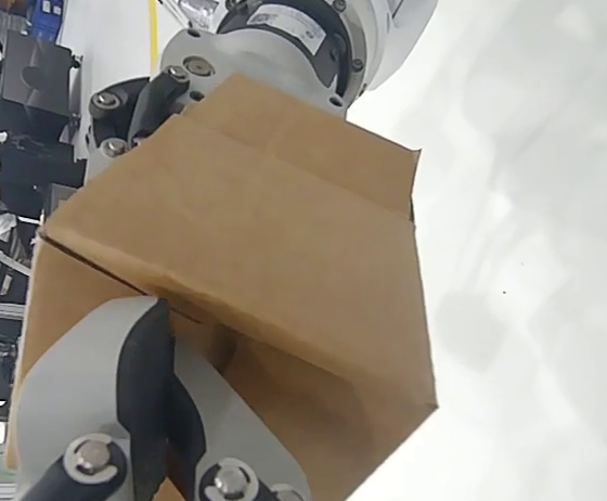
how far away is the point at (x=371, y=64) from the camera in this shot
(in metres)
0.275 metres
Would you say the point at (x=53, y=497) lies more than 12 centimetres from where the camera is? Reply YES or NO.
NO
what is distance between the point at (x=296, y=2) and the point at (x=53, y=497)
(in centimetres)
22.9 centimetres
